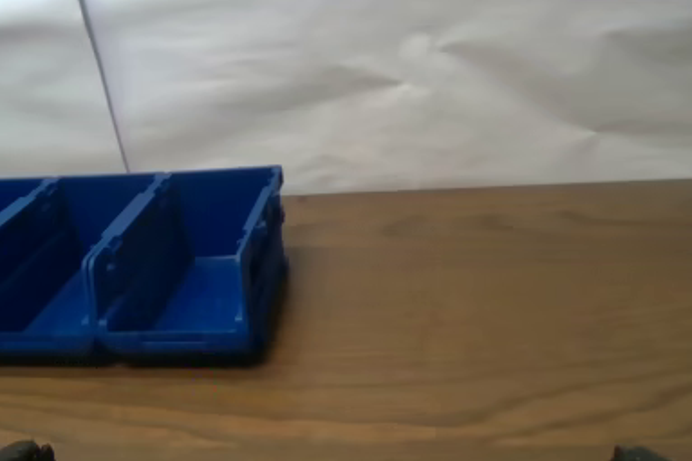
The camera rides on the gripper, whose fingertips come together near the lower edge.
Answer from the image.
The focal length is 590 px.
Left/right offset of the blue tray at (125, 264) with respect to the end effector?
a. right by 5.8 inches
b. left by 5.8 inches
=> b
Distance the end effector must still advance to draw even with the blue tray?
a. 10.8 inches
b. 22.5 inches
c. 5.1 inches
d. 47.1 inches
=> a
